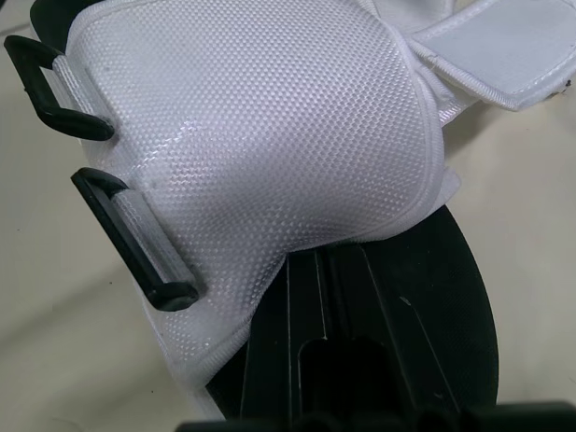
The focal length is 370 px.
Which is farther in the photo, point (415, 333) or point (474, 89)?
point (474, 89)

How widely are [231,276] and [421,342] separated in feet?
0.13

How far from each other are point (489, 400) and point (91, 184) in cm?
11.0

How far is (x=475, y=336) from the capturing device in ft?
0.33

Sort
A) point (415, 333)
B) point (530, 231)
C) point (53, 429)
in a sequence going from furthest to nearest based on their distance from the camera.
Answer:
point (530, 231)
point (53, 429)
point (415, 333)

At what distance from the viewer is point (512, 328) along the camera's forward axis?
11.1cm

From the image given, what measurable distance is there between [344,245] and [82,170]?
0.06 m

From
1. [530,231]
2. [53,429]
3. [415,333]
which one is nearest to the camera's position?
[415,333]

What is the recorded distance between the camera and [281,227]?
8.1cm

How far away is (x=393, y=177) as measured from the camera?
0.282ft

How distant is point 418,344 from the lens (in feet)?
0.20

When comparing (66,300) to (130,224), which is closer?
(130,224)

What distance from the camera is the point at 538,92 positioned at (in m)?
0.10

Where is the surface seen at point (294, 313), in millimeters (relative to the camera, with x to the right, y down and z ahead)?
(1, 17, 65)

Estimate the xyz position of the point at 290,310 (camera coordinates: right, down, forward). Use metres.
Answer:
(0.001, 0.017, 0.065)

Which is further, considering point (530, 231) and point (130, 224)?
point (530, 231)

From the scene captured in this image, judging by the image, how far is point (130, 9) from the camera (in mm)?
91

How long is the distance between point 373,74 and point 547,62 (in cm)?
6.2

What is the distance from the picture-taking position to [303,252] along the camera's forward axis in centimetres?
8.1

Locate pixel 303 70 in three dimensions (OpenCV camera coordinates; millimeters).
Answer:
(4, -34, 84)

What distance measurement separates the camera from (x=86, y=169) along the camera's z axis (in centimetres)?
7.7

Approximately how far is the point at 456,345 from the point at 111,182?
3.80 inches

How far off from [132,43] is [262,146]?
0.04 meters
